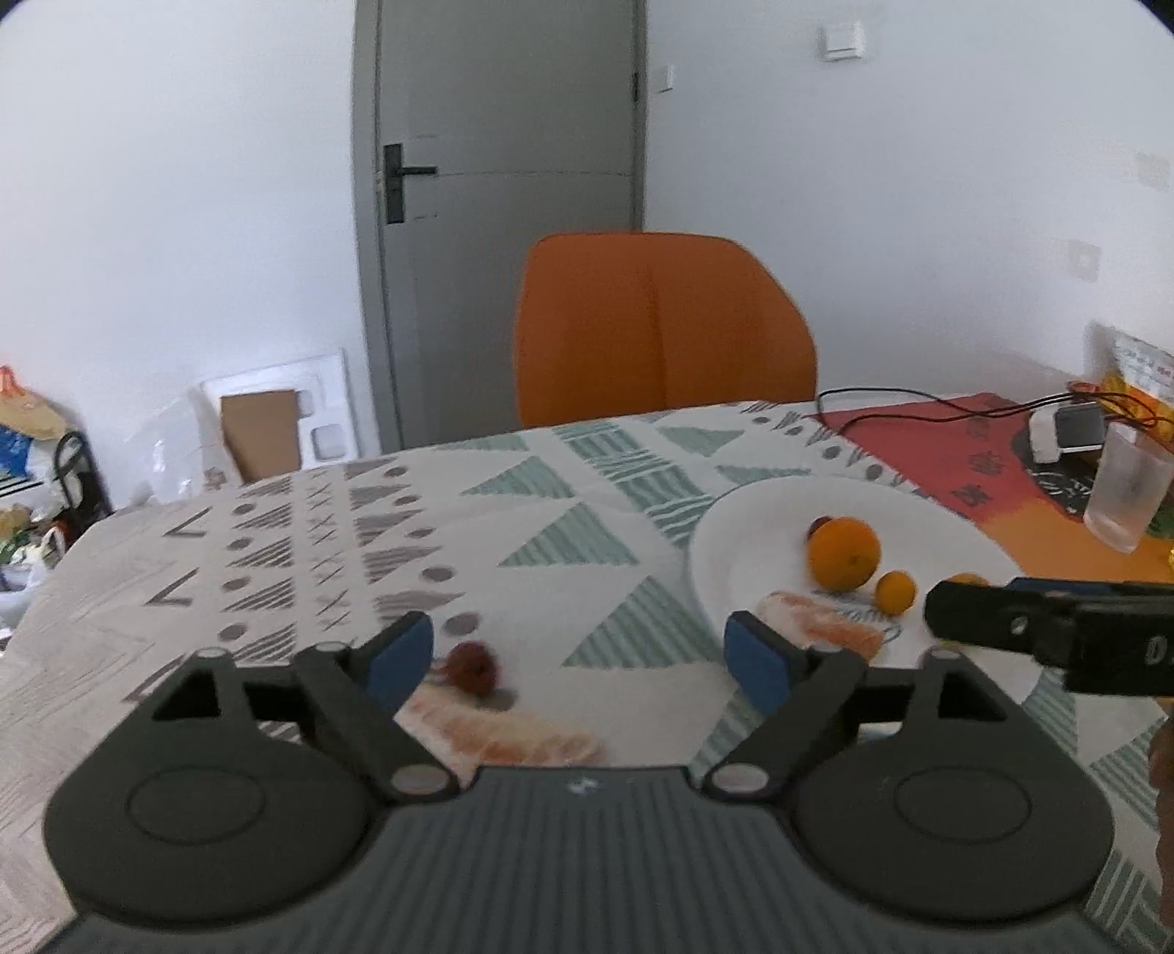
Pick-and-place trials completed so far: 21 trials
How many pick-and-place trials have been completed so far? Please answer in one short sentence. A total of 21 trials have been completed so far.
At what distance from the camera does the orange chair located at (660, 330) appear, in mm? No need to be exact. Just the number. 763
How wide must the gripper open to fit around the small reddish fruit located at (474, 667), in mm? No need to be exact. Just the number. 25
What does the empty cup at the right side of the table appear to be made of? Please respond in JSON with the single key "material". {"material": "plastic"}
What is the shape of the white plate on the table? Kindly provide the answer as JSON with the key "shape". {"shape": "round"}
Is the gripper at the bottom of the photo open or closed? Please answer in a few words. The gripper is open.
